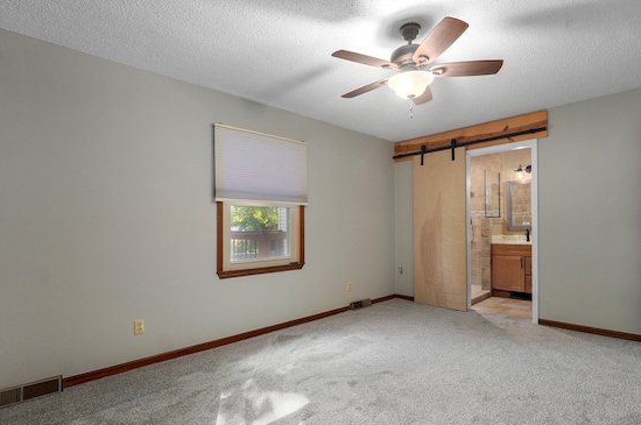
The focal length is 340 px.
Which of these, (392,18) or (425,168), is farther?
(425,168)

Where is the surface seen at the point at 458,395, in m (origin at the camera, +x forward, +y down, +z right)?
(2.27, 1.26, 0.96)

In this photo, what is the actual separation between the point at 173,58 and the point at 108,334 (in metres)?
2.26

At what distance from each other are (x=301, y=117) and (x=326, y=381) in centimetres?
297

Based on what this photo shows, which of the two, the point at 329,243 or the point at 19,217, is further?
the point at 329,243

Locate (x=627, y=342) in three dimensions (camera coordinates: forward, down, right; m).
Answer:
(3.18, 1.28, 3.02)

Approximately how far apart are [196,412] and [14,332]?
54.4 inches

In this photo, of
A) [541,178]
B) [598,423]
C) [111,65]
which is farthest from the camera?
[541,178]

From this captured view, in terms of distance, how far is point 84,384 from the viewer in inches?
100

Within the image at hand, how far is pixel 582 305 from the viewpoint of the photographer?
11.7ft

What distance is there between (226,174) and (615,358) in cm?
394

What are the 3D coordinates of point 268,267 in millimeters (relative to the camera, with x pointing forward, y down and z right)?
(3771, 613, -570)

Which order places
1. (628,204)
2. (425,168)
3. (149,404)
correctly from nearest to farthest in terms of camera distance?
(149,404)
(628,204)
(425,168)

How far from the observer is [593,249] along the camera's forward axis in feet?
11.6

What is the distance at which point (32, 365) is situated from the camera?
2.40 meters

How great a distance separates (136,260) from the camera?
2.88 meters

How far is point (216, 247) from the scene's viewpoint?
337cm

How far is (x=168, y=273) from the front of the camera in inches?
120

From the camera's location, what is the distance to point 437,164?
16.0 ft

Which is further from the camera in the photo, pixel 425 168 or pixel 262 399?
pixel 425 168

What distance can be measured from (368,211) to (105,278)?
132 inches

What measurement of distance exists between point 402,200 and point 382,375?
324 cm

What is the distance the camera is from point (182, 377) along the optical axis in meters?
2.62
